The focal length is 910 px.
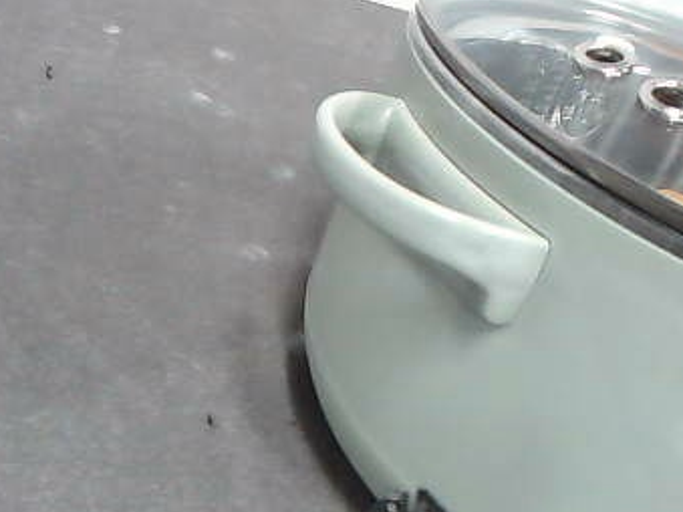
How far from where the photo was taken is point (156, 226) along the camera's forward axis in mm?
400

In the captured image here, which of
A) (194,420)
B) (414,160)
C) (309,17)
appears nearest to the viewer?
(414,160)

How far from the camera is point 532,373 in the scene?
221mm

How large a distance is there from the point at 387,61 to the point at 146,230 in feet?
1.045

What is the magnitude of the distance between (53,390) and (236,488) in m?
0.069

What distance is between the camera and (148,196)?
1.377 ft

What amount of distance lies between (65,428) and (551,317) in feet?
0.524

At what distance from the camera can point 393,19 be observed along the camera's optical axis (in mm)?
748

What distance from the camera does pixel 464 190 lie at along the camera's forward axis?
22.8 centimetres

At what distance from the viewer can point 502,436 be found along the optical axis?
231mm

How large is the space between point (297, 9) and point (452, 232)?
52.2cm

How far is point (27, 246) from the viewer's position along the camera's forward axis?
1.192ft

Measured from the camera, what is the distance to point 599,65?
32.0 cm

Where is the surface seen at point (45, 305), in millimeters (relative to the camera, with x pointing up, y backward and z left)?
(-18, -336, 105)

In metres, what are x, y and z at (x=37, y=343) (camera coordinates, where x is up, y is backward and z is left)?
(-0.030, -0.319, 0.103)

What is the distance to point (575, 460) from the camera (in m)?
0.219

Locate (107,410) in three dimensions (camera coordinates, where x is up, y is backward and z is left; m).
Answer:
(-0.050, -0.301, 0.076)

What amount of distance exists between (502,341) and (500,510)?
0.048m

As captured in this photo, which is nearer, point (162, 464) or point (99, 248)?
point (162, 464)

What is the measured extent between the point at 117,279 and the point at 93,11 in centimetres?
27.5

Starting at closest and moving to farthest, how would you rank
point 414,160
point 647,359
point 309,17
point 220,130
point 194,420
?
point 647,359, point 414,160, point 194,420, point 220,130, point 309,17

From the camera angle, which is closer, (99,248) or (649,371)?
(649,371)

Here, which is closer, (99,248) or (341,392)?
(341,392)
